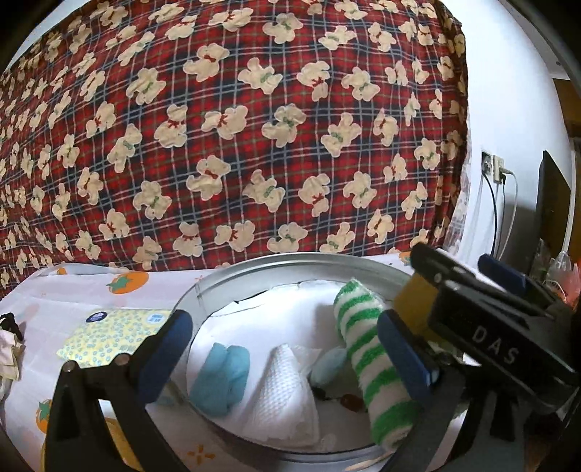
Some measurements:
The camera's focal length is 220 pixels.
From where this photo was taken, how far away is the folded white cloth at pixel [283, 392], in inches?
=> 5.4
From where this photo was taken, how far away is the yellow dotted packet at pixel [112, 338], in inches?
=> 5.7
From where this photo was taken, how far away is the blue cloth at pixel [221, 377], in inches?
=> 6.1
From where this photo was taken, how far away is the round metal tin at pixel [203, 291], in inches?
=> 9.4
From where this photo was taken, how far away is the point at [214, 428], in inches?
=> 3.5
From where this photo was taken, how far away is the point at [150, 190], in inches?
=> 12.6
